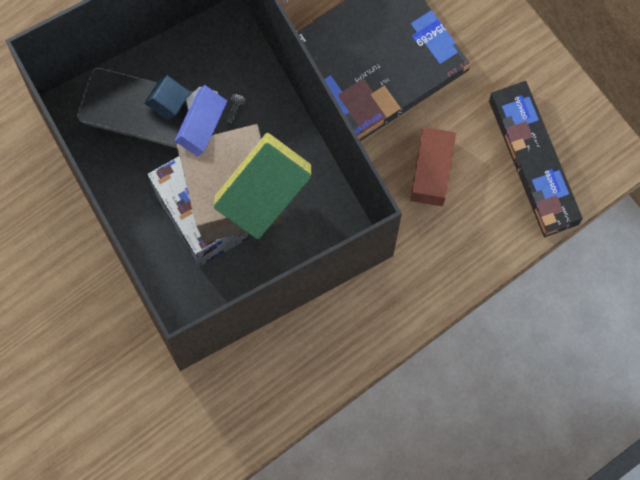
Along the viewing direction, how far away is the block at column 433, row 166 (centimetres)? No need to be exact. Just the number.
239

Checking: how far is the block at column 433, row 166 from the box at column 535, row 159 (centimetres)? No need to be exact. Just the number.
13

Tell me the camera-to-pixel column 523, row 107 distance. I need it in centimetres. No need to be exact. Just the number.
242

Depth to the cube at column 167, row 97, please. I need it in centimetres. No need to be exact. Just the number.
233

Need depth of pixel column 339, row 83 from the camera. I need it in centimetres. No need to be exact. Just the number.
243

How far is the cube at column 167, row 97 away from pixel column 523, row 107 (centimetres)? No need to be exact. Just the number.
45

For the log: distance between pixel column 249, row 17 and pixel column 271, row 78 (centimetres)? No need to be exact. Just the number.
9

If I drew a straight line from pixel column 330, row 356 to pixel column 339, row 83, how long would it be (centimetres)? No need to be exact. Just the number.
34

